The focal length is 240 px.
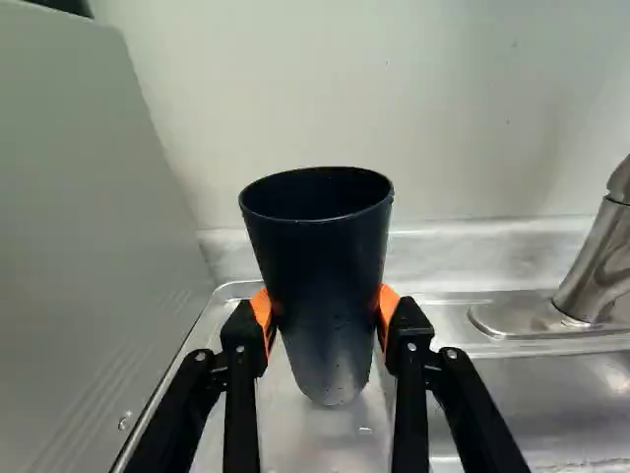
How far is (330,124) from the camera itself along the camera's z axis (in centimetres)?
29.2

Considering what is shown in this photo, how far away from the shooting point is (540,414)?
218 millimetres

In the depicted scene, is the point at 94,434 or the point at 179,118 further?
the point at 179,118

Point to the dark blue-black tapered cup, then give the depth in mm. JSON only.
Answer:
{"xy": [317, 256], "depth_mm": 98}

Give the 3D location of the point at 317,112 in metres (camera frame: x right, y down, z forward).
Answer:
(-0.008, -0.164, 0.285)

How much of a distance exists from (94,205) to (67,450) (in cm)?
16.4

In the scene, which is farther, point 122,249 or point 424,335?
point 122,249

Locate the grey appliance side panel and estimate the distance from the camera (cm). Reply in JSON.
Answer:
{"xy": [90, 247], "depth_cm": 16.8}

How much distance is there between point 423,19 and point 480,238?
278 millimetres

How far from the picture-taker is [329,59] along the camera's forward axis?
25.8 centimetres

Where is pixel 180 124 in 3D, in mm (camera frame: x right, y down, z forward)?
(-182, -156, 295)

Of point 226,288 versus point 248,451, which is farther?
point 226,288

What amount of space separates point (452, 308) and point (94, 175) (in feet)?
1.348

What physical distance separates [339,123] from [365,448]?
33.9 cm

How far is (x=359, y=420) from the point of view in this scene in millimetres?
219

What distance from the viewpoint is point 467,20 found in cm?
23.7

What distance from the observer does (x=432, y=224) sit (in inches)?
13.75

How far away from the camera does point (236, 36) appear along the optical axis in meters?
0.249

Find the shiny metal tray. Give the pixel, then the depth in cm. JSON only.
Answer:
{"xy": [296, 434], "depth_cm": 21.2}

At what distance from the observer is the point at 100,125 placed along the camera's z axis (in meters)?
0.177
